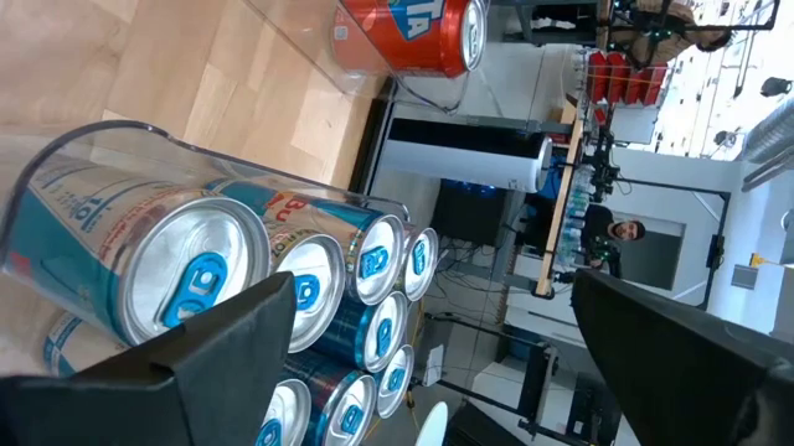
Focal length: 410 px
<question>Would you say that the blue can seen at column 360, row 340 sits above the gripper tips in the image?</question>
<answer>No.</answer>
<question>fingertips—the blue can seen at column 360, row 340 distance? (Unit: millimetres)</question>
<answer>Something like 137 millimetres.</answer>
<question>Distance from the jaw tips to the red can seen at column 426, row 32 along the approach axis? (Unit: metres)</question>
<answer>Close to 0.239 metres.</answer>
